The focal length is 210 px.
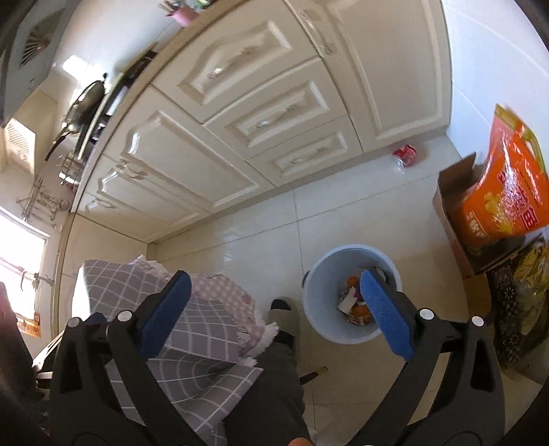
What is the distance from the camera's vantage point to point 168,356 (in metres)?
0.23

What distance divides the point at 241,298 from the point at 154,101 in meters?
0.65

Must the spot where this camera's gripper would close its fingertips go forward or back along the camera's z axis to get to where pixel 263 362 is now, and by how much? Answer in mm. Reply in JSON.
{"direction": "forward", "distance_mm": 232}

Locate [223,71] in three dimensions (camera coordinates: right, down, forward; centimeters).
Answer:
(-13.7, -36.4, 45.0)

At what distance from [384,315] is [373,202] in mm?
771

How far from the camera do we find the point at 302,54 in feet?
1.38

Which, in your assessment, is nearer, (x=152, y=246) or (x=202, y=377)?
(x=202, y=377)

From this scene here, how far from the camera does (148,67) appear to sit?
15.20 inches

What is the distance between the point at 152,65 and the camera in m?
0.39

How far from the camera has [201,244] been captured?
1.23m

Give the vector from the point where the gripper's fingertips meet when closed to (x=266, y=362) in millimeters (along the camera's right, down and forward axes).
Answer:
(-22, 283, 239)

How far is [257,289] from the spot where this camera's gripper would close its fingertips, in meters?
0.84

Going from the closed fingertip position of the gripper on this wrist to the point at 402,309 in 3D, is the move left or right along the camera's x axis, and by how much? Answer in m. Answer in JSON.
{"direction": "right", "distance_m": 0.053}

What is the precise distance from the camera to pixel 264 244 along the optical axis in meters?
0.98

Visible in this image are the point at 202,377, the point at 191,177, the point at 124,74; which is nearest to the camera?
the point at 202,377

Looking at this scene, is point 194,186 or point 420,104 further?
point 194,186

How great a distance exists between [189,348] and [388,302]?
11.84 inches

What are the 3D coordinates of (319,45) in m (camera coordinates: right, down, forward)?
(0.106, -0.411, 0.394)

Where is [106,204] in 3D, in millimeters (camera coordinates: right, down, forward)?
(-984, -46, 941)

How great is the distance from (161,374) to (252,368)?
0.15 m

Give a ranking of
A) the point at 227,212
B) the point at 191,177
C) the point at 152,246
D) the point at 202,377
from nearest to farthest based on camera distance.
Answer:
the point at 202,377 → the point at 191,177 → the point at 227,212 → the point at 152,246

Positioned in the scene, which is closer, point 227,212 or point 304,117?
point 304,117

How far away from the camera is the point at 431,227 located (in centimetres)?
61.2

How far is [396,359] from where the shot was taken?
19.56 inches

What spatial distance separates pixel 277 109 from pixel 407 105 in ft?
1.46

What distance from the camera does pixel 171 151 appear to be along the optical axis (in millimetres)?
686

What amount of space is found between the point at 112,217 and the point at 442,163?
181.5 cm
